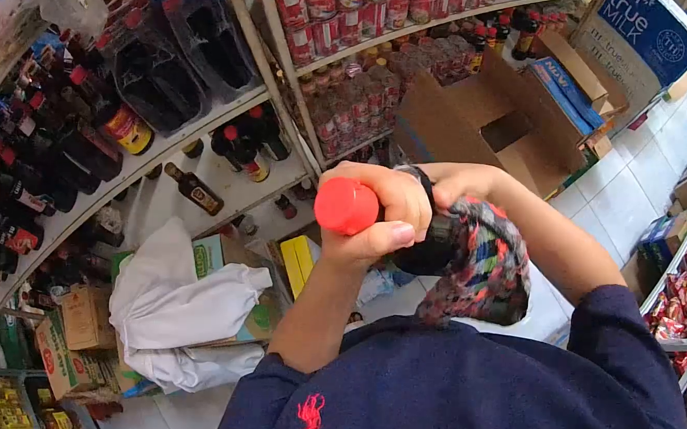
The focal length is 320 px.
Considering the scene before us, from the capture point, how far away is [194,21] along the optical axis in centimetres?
39.8

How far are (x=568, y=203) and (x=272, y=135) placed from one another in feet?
4.473

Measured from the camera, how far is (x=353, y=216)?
167mm

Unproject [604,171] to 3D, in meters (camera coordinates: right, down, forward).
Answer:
(1.362, -0.226, 1.243)

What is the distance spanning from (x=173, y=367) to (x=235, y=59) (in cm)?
63.7

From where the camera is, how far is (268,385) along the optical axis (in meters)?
0.272

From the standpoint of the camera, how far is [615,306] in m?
0.221

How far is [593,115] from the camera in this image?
0.676m

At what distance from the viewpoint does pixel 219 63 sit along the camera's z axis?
49.4cm

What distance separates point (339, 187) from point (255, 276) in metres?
0.589

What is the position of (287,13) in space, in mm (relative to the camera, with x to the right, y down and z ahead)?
(-101, -324, 437)

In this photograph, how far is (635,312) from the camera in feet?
0.681

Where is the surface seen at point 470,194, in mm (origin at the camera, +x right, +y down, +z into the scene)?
(104, -17, 246)

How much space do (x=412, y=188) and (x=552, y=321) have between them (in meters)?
0.287

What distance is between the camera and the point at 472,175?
0.796 feet

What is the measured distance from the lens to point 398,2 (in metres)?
0.504
